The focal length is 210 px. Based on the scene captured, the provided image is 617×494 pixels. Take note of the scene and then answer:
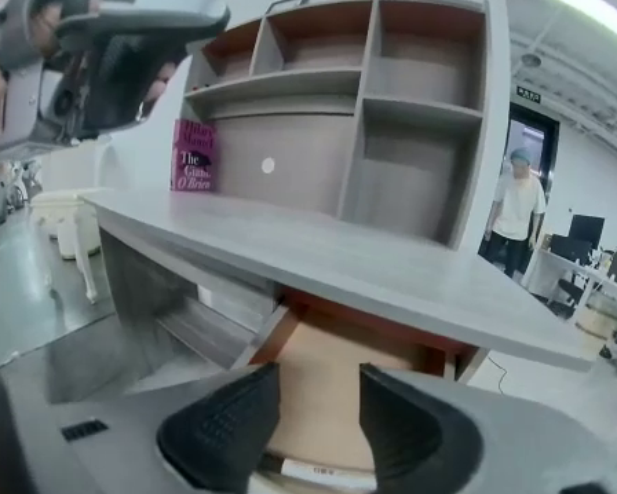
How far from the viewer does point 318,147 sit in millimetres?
569

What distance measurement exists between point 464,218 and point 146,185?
0.964 meters

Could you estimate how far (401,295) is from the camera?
13.3 cm

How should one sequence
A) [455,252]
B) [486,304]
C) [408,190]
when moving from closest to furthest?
[486,304]
[455,252]
[408,190]

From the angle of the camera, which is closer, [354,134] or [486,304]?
[486,304]

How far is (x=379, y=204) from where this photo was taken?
53.2cm

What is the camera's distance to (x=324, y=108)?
53.1 centimetres

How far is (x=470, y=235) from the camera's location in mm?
437

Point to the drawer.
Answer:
[318, 365]

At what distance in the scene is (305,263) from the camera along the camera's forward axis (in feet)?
0.548

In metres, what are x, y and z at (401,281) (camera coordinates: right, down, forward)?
(0.076, 0.027, 0.158)

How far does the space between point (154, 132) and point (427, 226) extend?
0.893 m

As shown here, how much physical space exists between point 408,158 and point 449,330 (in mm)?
491

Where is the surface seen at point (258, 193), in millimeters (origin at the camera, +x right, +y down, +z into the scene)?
(-170, -183, 690)

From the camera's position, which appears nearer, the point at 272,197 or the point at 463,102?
the point at 463,102

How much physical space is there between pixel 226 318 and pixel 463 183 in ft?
2.837

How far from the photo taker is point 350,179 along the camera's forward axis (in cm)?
44.3

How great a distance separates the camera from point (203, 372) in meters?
0.731
